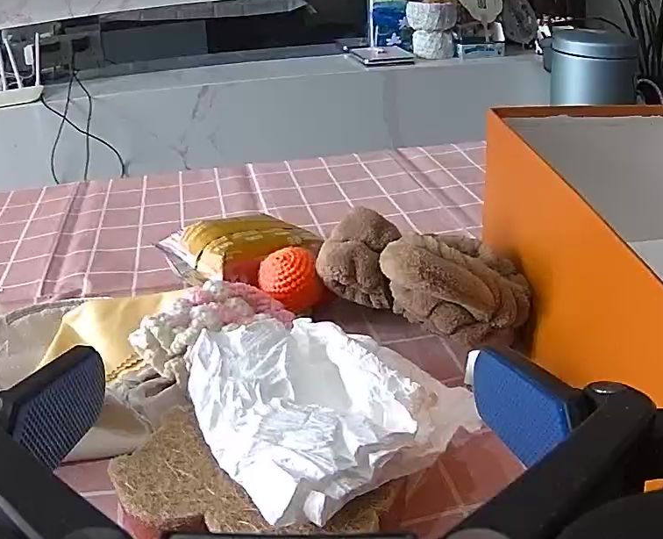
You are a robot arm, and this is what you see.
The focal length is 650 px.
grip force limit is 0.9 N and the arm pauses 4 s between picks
Prompt: Report the depth value at the orange crocheted ball at (x=289, y=276). Use cm. Answer in a sentence.
Response: The camera is 41.0 cm from the orange crocheted ball at (x=289, y=276).

Prompt: camera to the point at (x=292, y=149) distance pls
Use cm. Tell me briefly.
Response: Depth: 171.9 cm.

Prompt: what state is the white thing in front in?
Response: crumpled up

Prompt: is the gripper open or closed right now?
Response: the gripper is open.

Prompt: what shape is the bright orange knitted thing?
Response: it's round like a ball.

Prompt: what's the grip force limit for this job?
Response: 0.9 N

